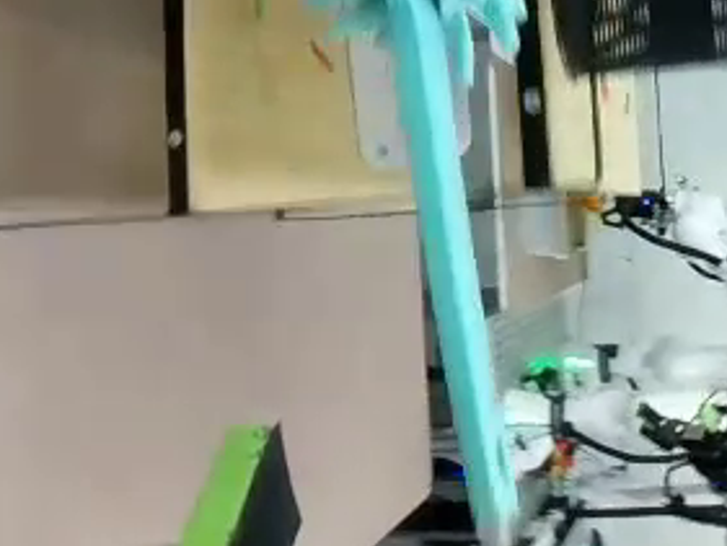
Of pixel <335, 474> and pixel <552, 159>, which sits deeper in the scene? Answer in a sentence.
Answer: Of the two, pixel <335, 474> and pixel <552, 159>, the farther is pixel <335, 474>.
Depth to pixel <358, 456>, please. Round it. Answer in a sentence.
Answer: Pixel <358, 456> is at a depth of 42 in.
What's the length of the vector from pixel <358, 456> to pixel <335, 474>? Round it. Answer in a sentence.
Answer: Pixel <358, 456> and pixel <335, 474> sit about 3 in from each other.
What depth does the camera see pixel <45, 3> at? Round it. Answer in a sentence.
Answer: The z-distance from the camera to pixel <45, 3> is 23 in.
